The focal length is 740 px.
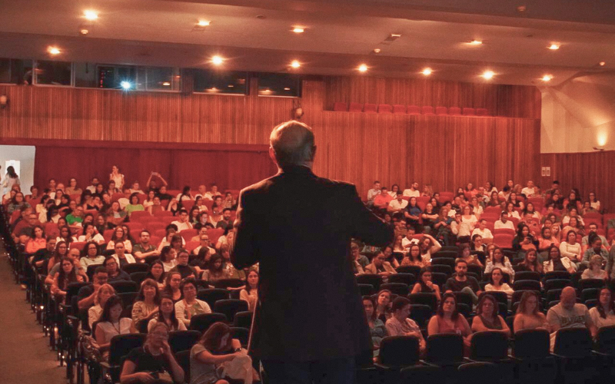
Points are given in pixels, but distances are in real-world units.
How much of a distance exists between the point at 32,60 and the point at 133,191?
13.6ft

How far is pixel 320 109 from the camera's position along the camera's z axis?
60.1ft

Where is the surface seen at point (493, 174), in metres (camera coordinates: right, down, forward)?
(4.81, -0.45, 19.17)

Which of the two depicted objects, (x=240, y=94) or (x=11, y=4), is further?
(x=240, y=94)

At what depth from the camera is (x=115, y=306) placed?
20.9 feet

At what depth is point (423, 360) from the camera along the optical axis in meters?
6.08

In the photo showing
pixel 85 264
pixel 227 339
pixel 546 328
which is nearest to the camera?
pixel 227 339

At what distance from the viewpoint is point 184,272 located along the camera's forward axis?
8766 millimetres

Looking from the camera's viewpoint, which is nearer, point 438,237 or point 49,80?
point 438,237

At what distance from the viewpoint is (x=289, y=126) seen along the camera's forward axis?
1.98m

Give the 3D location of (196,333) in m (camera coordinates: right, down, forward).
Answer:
(-0.90, 1.15, 5.98)

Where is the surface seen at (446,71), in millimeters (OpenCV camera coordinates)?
(3201, -2793, 17062)

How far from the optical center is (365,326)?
1970 mm

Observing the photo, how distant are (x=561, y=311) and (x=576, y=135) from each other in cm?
1319

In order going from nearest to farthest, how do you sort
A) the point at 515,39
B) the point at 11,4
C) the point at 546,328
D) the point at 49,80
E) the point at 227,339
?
the point at 227,339
the point at 546,328
the point at 11,4
the point at 515,39
the point at 49,80

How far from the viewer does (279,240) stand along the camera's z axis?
1895 millimetres

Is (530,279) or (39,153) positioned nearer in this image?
(530,279)

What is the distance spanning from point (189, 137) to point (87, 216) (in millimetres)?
6135

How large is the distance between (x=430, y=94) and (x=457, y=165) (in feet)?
7.09

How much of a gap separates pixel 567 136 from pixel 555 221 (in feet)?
20.2

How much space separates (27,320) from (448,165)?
40.5 feet

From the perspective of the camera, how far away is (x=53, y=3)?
11719 mm

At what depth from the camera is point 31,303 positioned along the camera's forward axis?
9.84 meters
